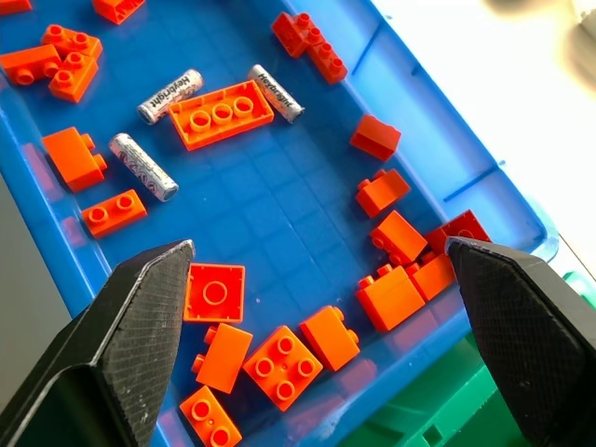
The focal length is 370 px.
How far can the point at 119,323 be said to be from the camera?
0.061 metres

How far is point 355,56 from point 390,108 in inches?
1.76

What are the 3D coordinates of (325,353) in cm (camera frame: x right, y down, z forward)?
(1.6, 6.6, 18.8)

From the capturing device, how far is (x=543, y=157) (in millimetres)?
294

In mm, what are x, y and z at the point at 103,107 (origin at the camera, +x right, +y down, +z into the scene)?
(-117, -71, 224)

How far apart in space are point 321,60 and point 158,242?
17.0cm

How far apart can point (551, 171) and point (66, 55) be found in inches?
14.20

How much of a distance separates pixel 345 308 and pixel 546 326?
0.153 metres

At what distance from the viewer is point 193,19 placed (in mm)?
264

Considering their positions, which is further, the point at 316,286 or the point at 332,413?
the point at 316,286

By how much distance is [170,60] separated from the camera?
0.807 ft

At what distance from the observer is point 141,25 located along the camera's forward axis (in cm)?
25.2

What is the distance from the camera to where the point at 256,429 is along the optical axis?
0.170m

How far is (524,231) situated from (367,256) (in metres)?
0.089

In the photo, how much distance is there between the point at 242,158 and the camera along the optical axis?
0.232m

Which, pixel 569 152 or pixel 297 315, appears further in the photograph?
pixel 569 152

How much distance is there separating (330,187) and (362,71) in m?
0.088

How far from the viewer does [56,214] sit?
14.8 centimetres

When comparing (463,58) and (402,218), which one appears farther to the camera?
(463,58)

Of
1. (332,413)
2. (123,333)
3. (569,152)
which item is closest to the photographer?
(123,333)

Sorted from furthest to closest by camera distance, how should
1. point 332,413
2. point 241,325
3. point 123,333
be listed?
point 241,325, point 332,413, point 123,333

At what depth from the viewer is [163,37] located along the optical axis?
0.251 m

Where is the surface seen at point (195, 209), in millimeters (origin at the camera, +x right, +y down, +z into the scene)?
(-57, -8, 213)
